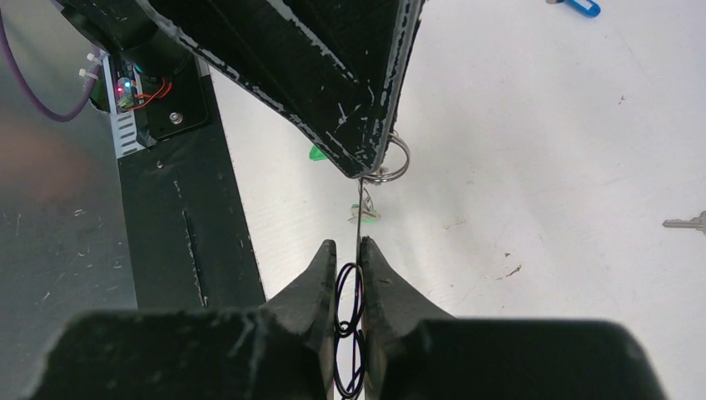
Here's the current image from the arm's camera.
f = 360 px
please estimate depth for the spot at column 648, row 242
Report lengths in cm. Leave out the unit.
33.0
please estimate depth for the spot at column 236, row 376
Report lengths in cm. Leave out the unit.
3.2
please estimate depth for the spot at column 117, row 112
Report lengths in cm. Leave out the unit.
41.9
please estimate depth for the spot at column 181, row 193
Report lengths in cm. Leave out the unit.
38.6
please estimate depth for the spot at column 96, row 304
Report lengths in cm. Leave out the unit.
36.4
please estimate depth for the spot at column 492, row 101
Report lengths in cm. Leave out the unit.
38.0
